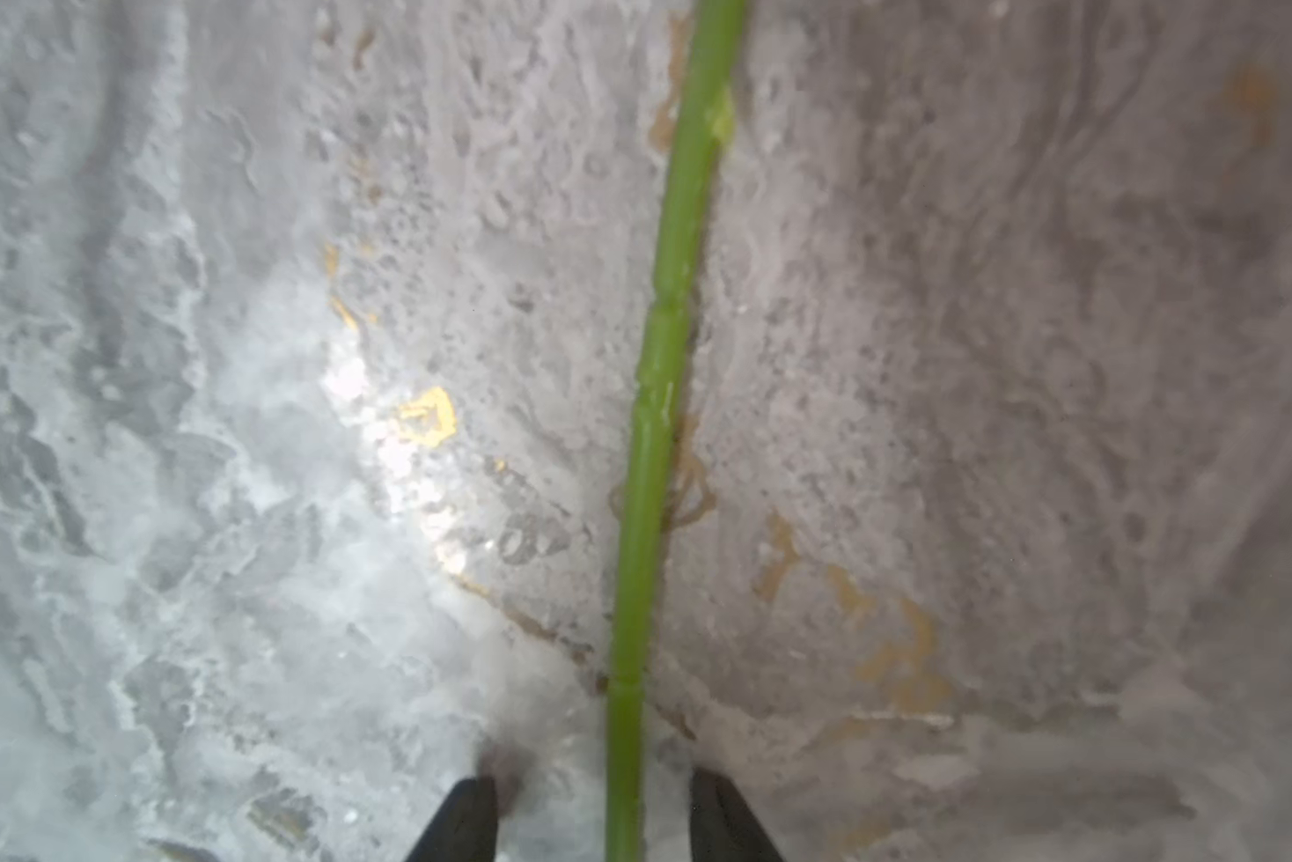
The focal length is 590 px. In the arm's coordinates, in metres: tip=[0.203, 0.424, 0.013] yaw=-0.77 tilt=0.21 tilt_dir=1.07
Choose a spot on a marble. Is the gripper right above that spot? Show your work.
Marble: pixel (223, 219)
Where the gripper would land: (602, 801)
Offset right in the image: about -0.049 m
Offset up in the image: about 0.082 m
Image right, in the arm's axes = (cos(yaw), sin(yaw)) = (cos(-0.77), sin(-0.77)) = (0.718, -0.696)
Image up, in the arm's axes = (-sin(yaw), cos(yaw)) = (0.696, 0.718)
Move = offset right * image right + offset up * image up = -0.049 * (0.718, -0.696) + 0.082 * (0.696, 0.718) = (0.022, 0.093) m
Goal = tip + move = (0.203, 0.424) + (0.022, 0.093) = (0.225, 0.517) m
Distance to move = sqrt(0.022^2 + 0.093^2) = 0.096 m
Lined up (within 0.02 m)? 0.096 >= 0.02, so no
